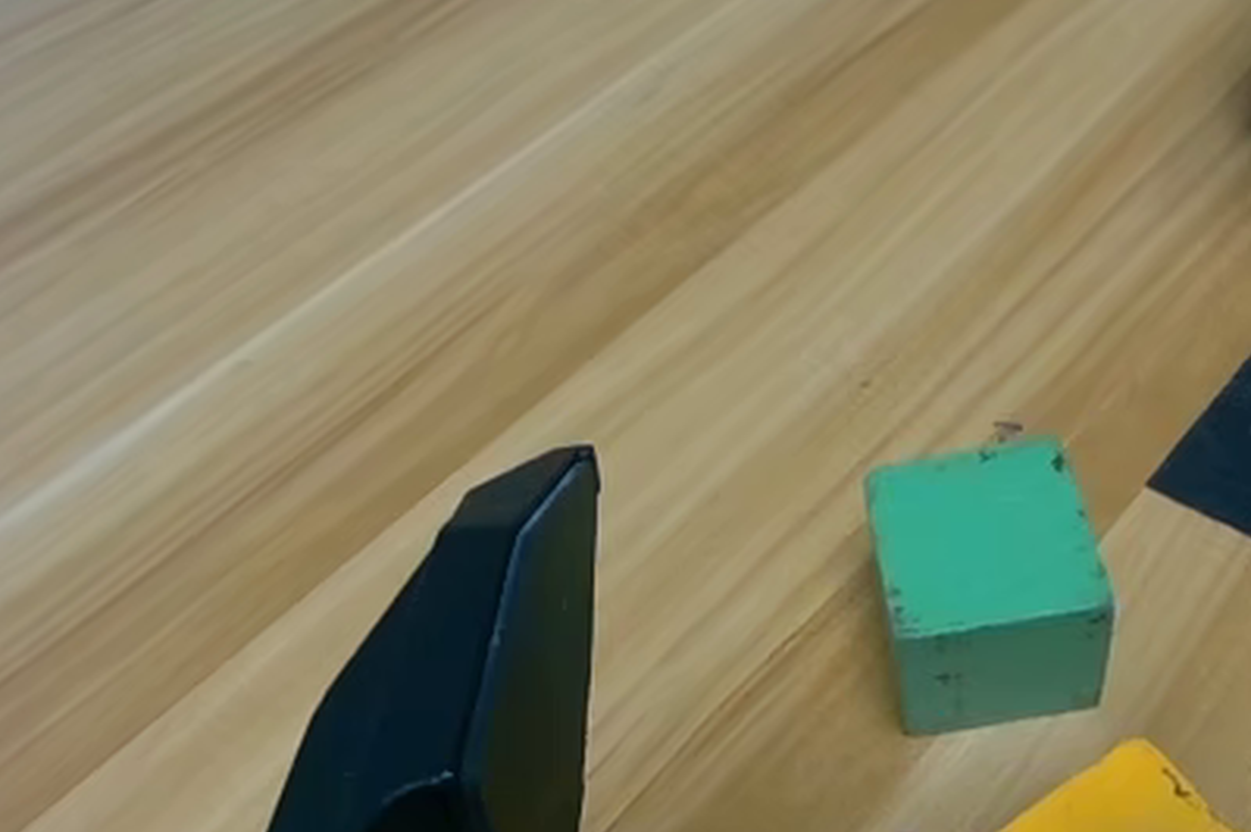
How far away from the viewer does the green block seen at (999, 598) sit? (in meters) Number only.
0.225
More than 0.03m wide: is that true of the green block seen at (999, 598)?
yes
